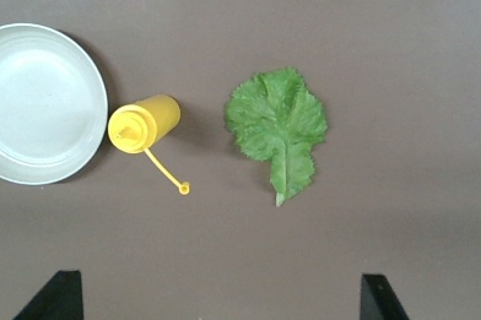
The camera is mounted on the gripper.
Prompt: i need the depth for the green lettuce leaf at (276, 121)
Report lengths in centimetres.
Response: 57.8 centimetres

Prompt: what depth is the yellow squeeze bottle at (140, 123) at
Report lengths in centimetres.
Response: 44.6 centimetres

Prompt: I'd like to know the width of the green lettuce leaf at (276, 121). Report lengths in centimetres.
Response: 11.0 centimetres

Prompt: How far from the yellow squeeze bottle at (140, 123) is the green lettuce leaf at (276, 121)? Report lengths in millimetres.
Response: 188 millimetres

